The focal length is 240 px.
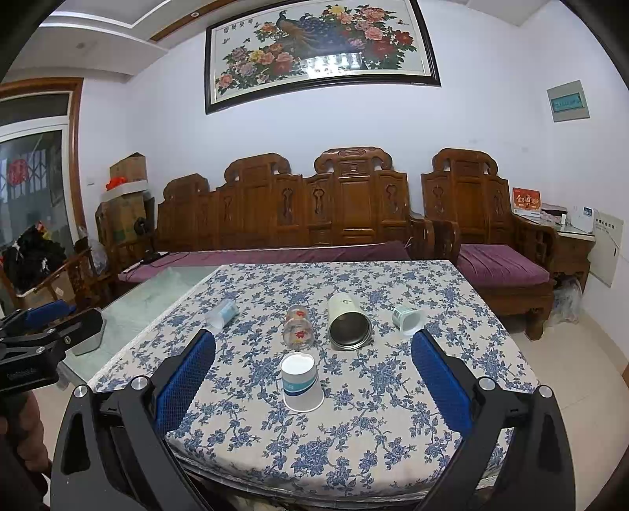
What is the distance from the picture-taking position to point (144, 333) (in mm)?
566

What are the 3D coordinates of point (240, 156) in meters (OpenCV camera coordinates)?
(-0.561, -0.833, 1.665)

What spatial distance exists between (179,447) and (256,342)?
0.997ft

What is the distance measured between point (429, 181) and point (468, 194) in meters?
0.291

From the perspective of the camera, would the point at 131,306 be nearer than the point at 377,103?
Yes

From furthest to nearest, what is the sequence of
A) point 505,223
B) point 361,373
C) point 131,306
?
point 505,223, point 131,306, point 361,373

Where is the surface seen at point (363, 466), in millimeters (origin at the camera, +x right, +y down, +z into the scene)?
(67, 272, 238)

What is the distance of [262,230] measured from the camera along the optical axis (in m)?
1.703

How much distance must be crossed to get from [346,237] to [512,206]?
128.4 cm

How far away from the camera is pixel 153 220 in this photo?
198.1cm

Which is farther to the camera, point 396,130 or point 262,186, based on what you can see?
point 262,186

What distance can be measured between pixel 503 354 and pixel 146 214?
2.667 meters

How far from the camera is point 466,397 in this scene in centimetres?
6.1

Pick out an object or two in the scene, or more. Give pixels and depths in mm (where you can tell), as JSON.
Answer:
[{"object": "clear plastic cup", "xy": [223, 313]}, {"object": "cream steel-lined mug", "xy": [348, 321], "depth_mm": 513}, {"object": "small green cup", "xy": [409, 318], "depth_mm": 489}, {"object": "blue band", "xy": [302, 381]}]

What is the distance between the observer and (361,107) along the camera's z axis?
4.522 feet

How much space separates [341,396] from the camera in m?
0.370

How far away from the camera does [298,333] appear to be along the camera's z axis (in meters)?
0.545

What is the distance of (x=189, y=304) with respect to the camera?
728mm
